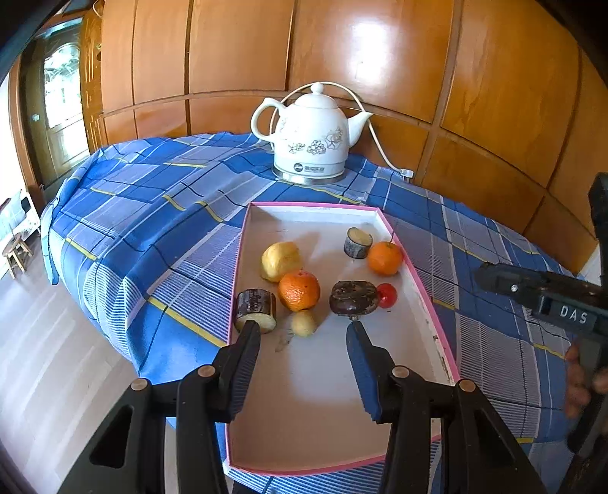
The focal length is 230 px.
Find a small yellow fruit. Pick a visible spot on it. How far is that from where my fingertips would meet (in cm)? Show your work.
Where the fingertips would meet: at (301, 326), depth ≈ 13.1 cm
Small yellow fruit: at (281, 258), depth ≈ 23.4 cm
Ahead = object depth - fingertip depth = 23.4 - 13.1 = 10.3 cm
Right of the fingertips ≈ -2.0 cm
Down from the fingertips ≈ -4.2 cm
Distance = √(ahead² + right² + down²) = √(10.3² + (-2.0)² + (-4.2)²) = 11.3 cm
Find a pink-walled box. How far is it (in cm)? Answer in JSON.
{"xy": [303, 421], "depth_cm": 15.0}
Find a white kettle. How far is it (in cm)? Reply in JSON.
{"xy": [313, 136], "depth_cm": 36.1}
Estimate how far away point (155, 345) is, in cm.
18.8
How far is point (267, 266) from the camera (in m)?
0.236
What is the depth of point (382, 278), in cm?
26.1
